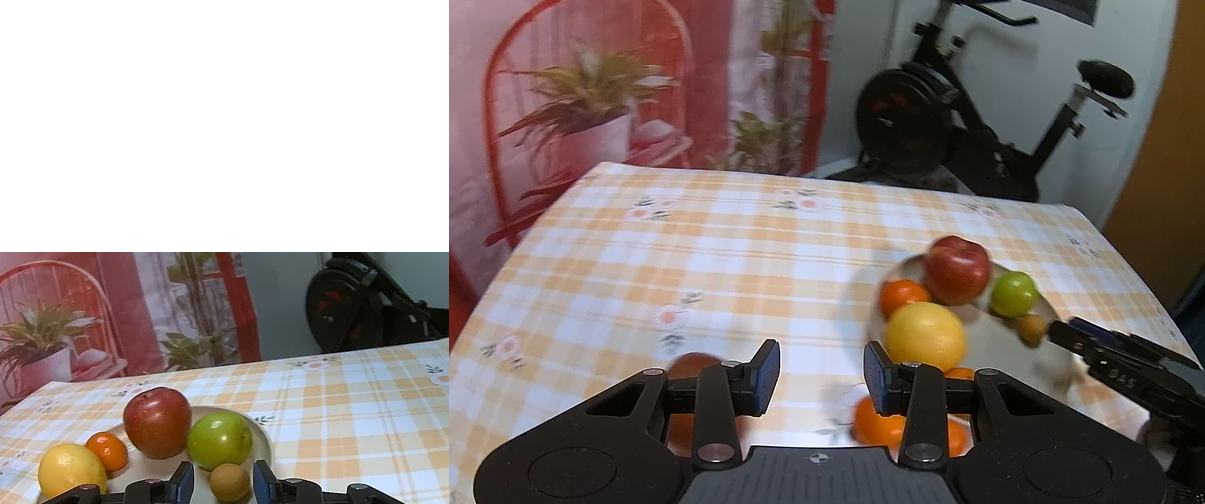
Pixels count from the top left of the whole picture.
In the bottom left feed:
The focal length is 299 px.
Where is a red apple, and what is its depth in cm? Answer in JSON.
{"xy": [156, 427], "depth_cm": 22.8}
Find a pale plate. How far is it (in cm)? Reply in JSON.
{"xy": [264, 437], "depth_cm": 21.2}
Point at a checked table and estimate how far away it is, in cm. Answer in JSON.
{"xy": [416, 437], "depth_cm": 20.2}
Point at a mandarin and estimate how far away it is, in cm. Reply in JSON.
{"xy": [109, 451], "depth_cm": 24.6}
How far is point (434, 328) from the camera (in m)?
0.78
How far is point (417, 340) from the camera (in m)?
0.87
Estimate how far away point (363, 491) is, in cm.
8.4
